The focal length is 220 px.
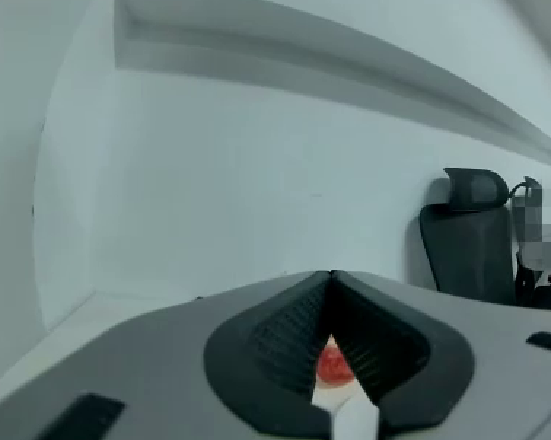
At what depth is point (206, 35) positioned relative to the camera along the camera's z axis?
0.50 m

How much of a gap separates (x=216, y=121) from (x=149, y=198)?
0.26 m

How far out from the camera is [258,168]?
58.0cm

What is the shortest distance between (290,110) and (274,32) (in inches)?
9.22

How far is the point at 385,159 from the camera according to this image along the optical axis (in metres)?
0.65

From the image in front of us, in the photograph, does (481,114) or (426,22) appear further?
(481,114)

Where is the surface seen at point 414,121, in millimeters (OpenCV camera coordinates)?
(519, -359, 660)

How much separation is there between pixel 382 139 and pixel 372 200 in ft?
0.71

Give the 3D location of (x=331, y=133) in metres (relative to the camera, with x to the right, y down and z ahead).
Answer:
(0.162, -0.257, 0.605)

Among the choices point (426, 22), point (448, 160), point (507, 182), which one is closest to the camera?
point (426, 22)

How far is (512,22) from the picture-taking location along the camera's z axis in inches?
24.08

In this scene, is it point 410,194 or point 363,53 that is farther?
point 410,194

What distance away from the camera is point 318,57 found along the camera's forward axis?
564 mm

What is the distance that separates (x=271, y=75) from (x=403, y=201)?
0.60 meters

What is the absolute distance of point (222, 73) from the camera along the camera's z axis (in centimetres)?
52.8

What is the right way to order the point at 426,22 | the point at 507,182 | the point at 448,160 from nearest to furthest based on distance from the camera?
1. the point at 426,22
2. the point at 448,160
3. the point at 507,182

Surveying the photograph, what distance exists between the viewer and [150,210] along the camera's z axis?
1.787 feet

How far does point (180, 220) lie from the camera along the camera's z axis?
561 millimetres

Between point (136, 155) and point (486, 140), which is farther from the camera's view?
point (486, 140)

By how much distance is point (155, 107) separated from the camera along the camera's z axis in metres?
0.51

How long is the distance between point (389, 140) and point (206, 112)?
589 millimetres

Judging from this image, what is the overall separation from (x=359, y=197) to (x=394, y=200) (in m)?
0.14

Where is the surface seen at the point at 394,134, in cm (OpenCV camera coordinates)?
(40.9, -28.9, 64.8)
